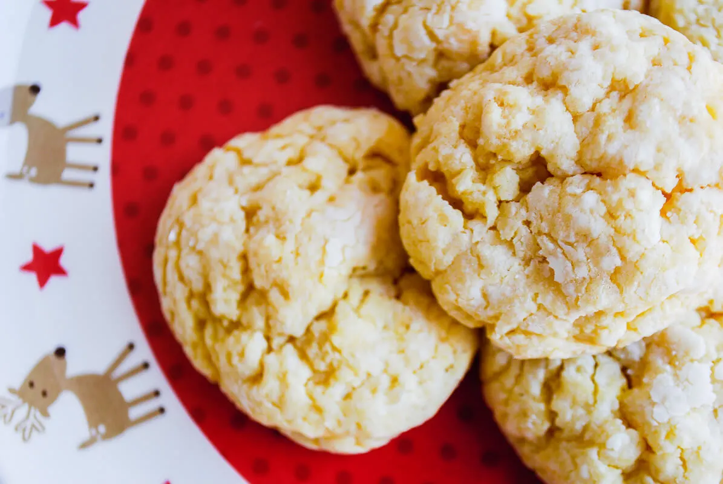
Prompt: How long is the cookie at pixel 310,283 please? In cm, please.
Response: Approximately 5.9 centimeters

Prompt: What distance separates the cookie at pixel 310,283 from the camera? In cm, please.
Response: Approximately 16.5 centimeters

